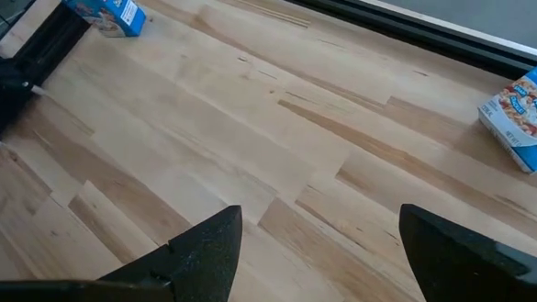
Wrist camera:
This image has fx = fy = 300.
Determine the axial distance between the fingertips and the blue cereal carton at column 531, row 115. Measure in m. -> 0.154
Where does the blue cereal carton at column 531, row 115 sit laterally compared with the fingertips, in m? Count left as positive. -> -0.189
